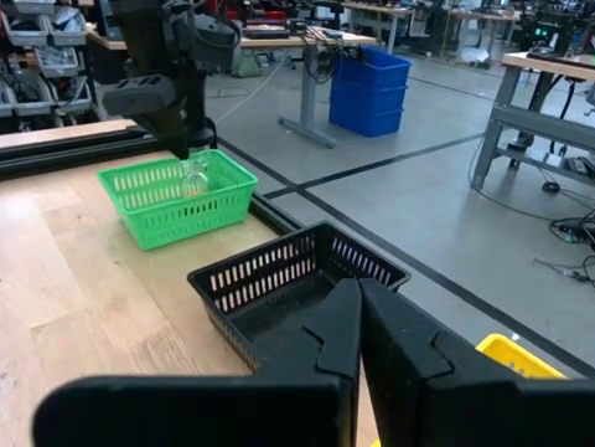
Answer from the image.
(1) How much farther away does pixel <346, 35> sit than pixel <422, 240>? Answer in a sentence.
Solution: It's 92 centimetres farther away.
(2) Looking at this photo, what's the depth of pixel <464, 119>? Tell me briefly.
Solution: About 386 centimetres from the camera.
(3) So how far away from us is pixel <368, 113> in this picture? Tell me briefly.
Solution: 316 centimetres or so.
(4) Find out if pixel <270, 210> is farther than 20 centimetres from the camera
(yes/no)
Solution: yes
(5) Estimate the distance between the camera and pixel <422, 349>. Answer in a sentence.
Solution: It's 7 centimetres away.
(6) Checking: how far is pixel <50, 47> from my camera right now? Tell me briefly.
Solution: Approximately 185 centimetres.
